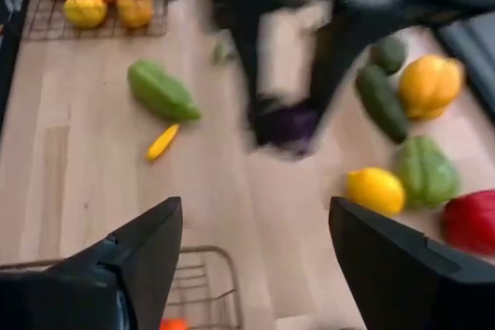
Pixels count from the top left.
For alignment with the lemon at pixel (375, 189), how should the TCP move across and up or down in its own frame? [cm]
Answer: 17 to the right, then 10 down
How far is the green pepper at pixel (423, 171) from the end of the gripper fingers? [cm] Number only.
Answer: 34
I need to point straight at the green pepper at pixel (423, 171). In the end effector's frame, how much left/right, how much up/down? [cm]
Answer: 23 to the right, then 8 down
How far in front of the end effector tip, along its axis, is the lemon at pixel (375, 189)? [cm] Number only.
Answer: 23
